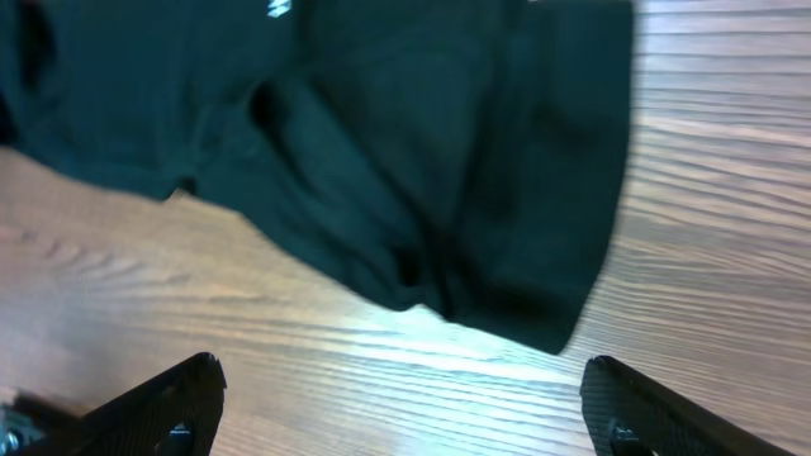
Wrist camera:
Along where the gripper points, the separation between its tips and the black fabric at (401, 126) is 17.6 centimeters.
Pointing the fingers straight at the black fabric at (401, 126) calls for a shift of 0.2 centimeters left and 2.4 centimeters up.
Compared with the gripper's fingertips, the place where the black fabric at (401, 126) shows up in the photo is higher.
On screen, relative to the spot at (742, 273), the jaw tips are lower.
